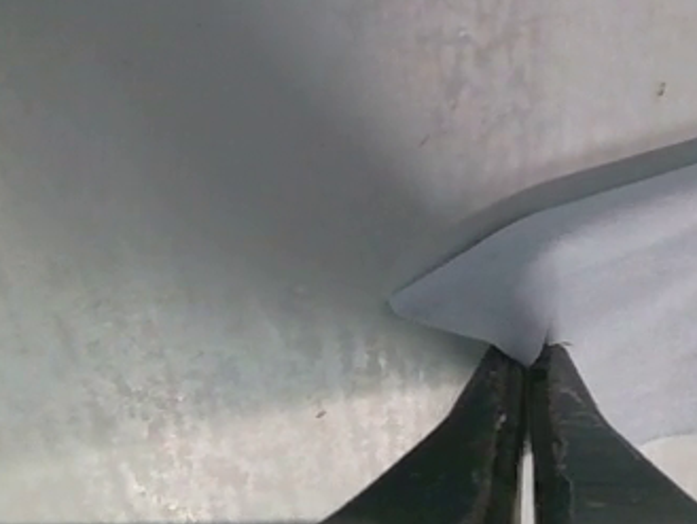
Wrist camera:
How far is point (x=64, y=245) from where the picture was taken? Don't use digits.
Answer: eleven centimetres
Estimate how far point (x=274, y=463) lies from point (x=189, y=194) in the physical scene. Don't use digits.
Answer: five centimetres
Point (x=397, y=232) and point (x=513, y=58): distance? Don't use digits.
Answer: three centimetres
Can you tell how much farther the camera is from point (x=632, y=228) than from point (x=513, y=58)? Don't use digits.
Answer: two centimetres
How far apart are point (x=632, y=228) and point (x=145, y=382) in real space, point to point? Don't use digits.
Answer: seven centimetres
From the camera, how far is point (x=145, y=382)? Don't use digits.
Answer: thirteen centimetres
